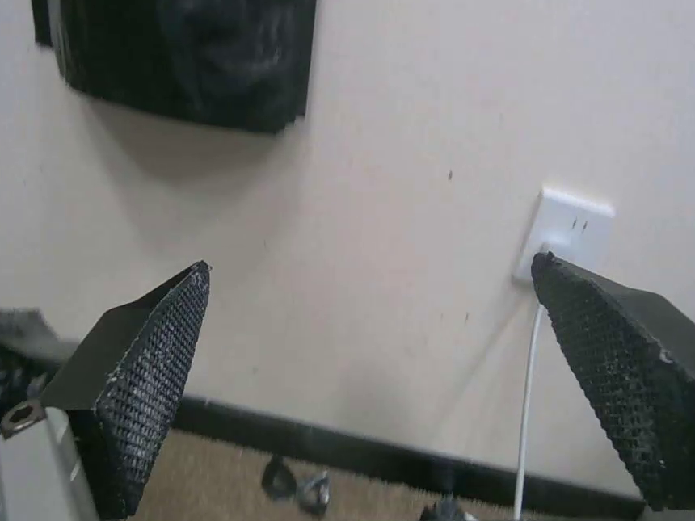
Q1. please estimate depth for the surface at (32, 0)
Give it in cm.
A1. 40.8 cm.

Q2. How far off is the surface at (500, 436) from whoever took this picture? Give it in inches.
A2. 23.6 in.

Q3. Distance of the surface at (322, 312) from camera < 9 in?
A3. No.

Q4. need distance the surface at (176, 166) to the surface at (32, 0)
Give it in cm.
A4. 19.0 cm.

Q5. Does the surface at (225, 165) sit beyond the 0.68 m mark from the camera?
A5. No.

